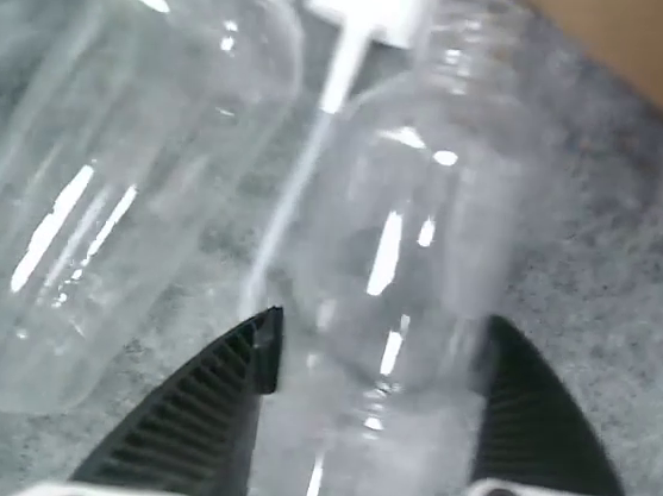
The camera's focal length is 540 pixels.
The estimated depth of the uncapped bottle near <413, 217> from the camera is 140 millimetres.
Looking through the camera, point <375, 332> is about 145 millimetres away.
Measured from the camera, point <152, 479> is 85 millimetres away.
Ranking point <213, 453> and point <339, 232> by depth, the farther comes out as point <339, 232>.
